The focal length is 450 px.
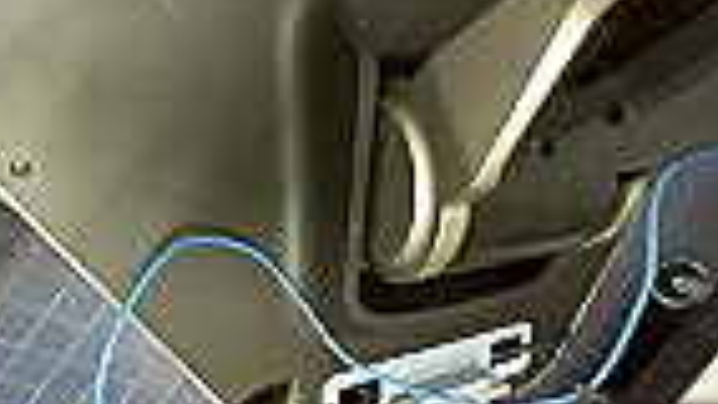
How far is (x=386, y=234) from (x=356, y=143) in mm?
57

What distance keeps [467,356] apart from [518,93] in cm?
26.8

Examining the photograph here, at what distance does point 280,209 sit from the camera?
28.8 centimetres

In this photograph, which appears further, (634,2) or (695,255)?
(695,255)

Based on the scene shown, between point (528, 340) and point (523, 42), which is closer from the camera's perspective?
point (523, 42)

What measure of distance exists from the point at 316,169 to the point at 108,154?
0.377ft

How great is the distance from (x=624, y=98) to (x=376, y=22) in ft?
0.59

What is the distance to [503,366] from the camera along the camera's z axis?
42.7cm

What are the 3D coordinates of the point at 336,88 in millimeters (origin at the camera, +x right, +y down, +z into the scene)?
(-13, -65, 264)

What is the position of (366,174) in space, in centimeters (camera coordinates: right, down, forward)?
(0.4, -1.6, 27.1)

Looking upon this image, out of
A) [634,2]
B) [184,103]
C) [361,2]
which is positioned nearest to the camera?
[634,2]

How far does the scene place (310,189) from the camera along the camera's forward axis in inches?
11.31

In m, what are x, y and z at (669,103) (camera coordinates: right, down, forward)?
(0.133, -0.042, 0.200)

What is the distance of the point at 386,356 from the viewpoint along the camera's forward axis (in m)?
0.36

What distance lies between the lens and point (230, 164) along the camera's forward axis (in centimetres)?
27.0

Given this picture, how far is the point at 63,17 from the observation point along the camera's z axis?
0.719 feet

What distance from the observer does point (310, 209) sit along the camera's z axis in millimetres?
290

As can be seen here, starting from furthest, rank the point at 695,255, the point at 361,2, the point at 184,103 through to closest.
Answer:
the point at 695,255 > the point at 361,2 > the point at 184,103

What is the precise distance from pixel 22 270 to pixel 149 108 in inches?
16.12

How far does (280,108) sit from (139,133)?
0.08 meters

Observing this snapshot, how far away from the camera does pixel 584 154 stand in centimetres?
22.6

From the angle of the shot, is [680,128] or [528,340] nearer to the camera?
[680,128]

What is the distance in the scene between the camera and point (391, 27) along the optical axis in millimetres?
330
